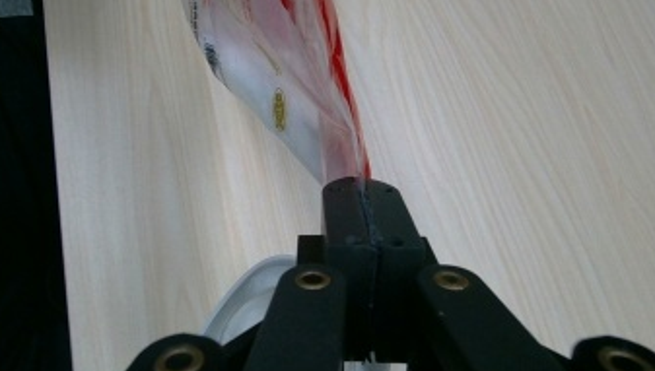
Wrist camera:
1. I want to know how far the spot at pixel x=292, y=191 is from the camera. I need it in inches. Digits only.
11.8
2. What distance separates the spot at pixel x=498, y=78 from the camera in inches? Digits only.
14.6
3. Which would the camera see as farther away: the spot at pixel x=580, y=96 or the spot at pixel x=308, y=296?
spot at pixel x=580, y=96
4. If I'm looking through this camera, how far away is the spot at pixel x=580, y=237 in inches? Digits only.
13.3
